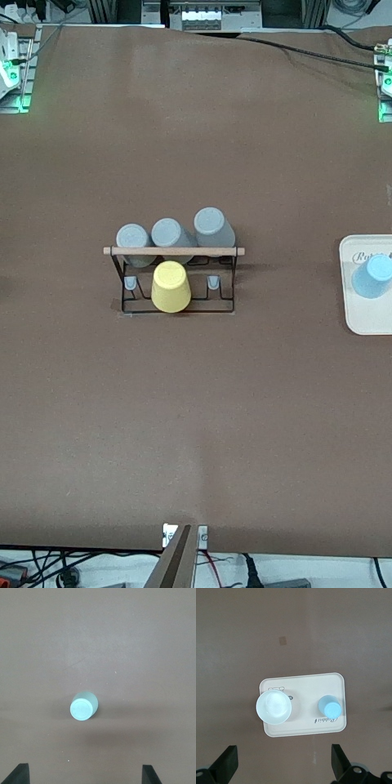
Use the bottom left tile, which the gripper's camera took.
**Could you tell me how far to the left or right the mint green cup at (84, 706) is from the fingers (centimetres)?**
left by 2.5 centimetres

**Determine if the end effector, advanced 70 centimetres along its pointing direction, would still be short of the mint green cup at (84, 706). (Y/N)**
N

**In the wrist-mounted camera's picture, how far above or below the tool's aim does the mint green cup at (84, 706) appear (centimetres)?**
up by 0.9 centimetres

